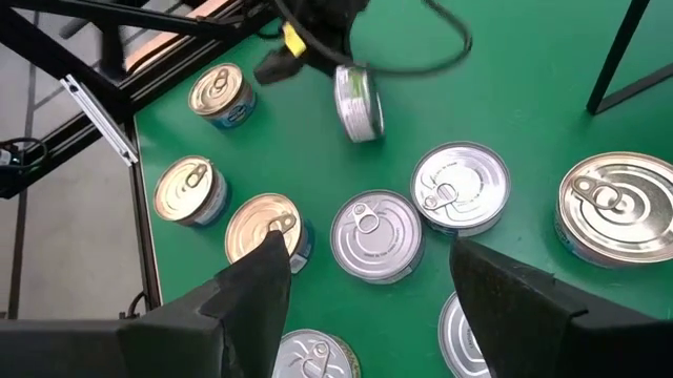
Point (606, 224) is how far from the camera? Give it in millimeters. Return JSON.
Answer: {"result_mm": 248}
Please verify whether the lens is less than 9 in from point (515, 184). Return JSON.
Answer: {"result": false}
